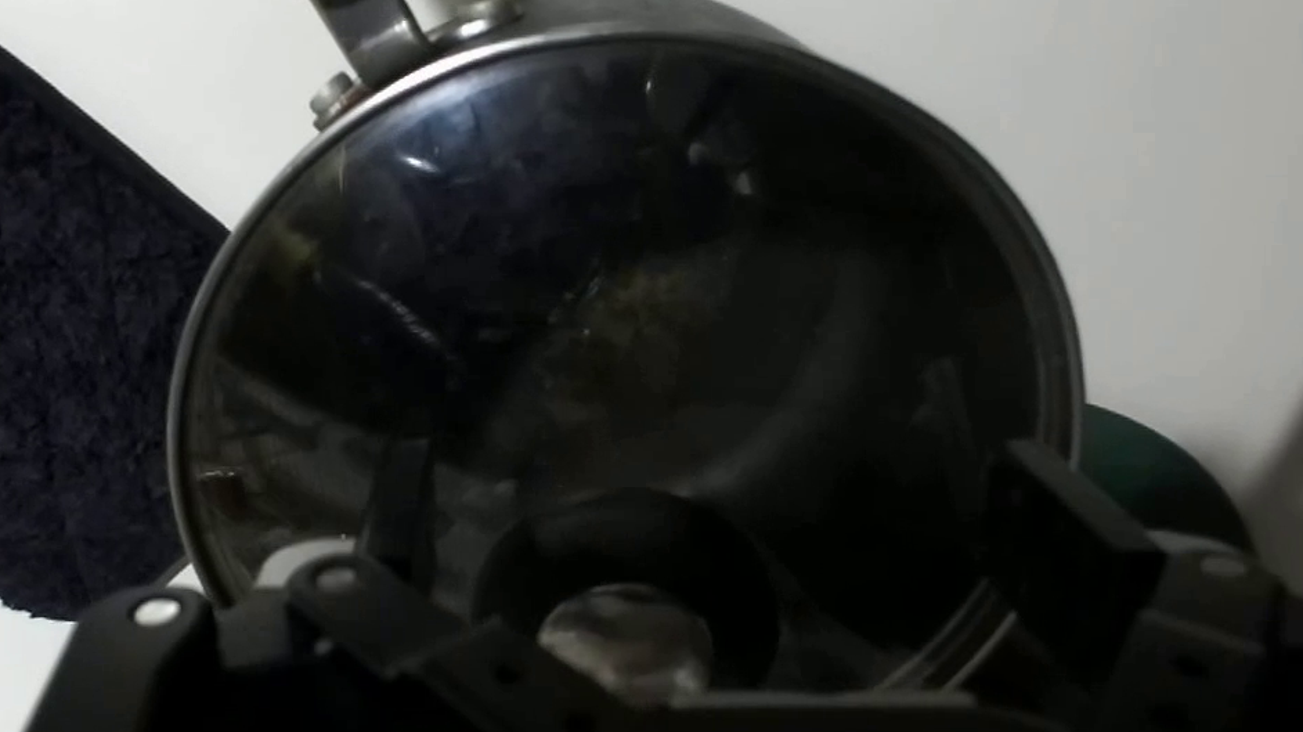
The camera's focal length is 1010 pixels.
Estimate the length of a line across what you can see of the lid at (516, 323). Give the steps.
True size ≈ 17.7 cm
Opposite edges: (212, 273), (1075, 417)
Size in the image = √((1075 − 212)² + (417 − 273)²) = 875 px
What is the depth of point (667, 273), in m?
0.32
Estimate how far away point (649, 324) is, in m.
0.33
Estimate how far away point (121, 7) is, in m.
0.29
